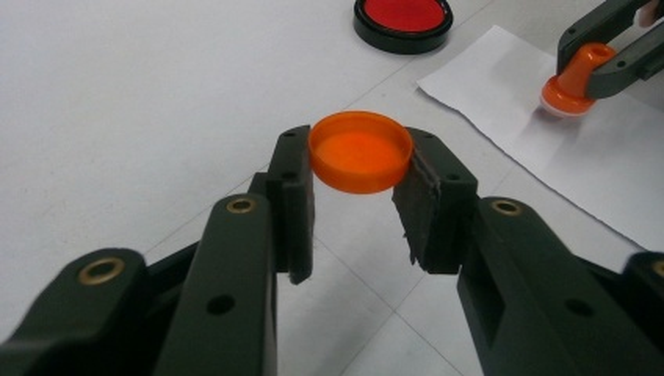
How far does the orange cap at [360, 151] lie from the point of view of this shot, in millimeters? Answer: 98 millimeters
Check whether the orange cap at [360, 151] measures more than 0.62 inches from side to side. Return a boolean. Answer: True
